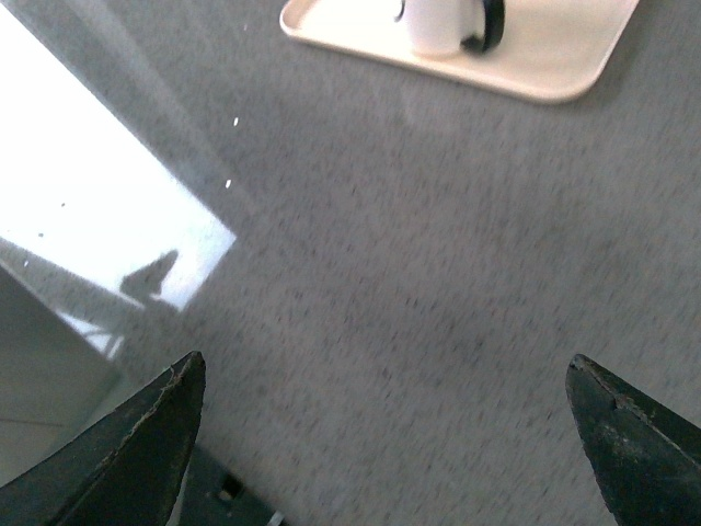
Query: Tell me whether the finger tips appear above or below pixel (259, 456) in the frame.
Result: Above.
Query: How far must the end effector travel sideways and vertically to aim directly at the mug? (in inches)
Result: 2.5 in right, 2.5 in up.
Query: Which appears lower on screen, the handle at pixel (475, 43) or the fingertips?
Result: The fingertips.
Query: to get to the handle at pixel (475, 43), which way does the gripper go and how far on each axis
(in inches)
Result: 3.7 in right, 2.0 in up, 12.8 in forward.
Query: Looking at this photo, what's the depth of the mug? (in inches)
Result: Approx. 13.8 in.
